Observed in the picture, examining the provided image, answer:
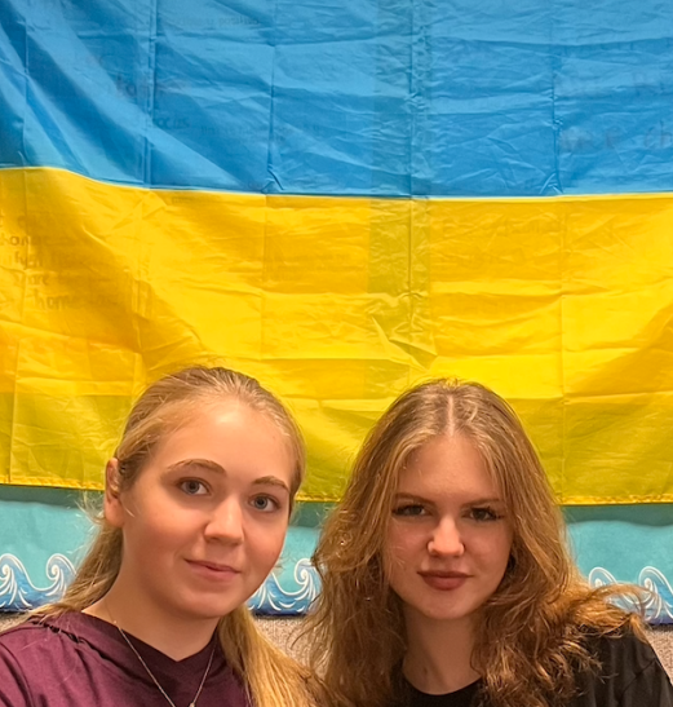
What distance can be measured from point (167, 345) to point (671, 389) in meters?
0.75

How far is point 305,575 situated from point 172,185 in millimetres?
619

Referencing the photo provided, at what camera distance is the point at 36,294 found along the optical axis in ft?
7.13

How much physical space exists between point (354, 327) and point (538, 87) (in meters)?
0.47

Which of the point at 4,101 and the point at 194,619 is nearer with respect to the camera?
the point at 194,619

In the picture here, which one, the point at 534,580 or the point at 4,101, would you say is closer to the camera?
the point at 534,580

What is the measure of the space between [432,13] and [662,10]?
13.9 inches

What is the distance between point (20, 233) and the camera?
219cm

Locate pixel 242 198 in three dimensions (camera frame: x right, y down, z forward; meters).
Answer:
(-0.14, -0.23, 2.21)

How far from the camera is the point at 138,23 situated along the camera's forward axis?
2.28 m

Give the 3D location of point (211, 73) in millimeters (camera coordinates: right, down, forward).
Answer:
(-190, -425, 2258)

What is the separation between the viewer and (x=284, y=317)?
2158 millimetres

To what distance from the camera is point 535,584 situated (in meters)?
1.47

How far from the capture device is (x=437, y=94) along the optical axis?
225 centimetres

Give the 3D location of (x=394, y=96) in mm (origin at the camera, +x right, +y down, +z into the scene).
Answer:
(90, -391, 2250)

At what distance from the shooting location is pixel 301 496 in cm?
208

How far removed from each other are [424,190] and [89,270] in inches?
20.3

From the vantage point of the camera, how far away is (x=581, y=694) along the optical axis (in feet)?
4.70

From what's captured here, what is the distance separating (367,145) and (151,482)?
3.33 feet

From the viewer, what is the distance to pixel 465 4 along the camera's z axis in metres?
2.28
